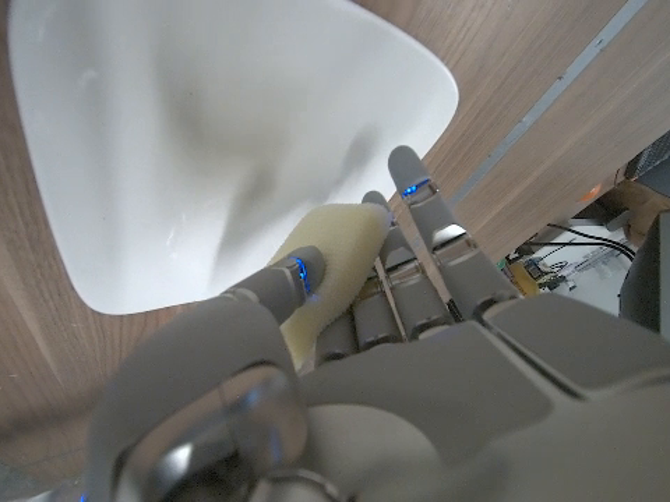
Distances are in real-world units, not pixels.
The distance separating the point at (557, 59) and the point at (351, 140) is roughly 6.3 in.
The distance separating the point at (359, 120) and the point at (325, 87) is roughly 1.1 in.
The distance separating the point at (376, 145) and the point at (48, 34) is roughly 6.0 in.
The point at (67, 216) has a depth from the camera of 5.6 in.
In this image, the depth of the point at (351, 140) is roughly 7.2 in.
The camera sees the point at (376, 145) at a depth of 7.6 in.
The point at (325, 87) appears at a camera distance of 6.1 in.
